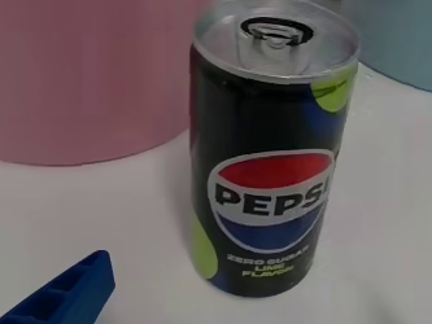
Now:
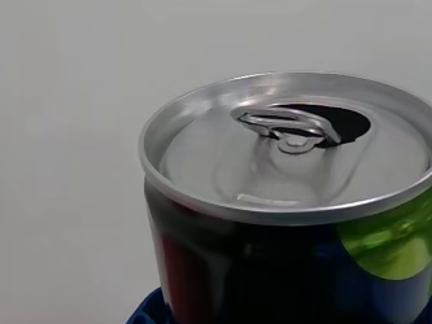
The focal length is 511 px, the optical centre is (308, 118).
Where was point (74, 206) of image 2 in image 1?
out of view
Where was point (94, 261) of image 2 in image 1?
out of view
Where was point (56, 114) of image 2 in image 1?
out of view
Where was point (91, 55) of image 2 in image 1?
out of view
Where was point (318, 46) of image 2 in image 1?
out of view
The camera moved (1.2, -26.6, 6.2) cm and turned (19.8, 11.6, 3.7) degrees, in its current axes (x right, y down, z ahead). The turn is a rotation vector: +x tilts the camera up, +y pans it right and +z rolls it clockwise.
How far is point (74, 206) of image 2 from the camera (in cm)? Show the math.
Same point in image 1: out of view, so can't triangulate
Depth by eye ≈ 27.3 cm
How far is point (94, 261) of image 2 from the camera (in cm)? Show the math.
Same point in image 1: out of view, so can't triangulate
Depth by eye ≈ 28.0 cm
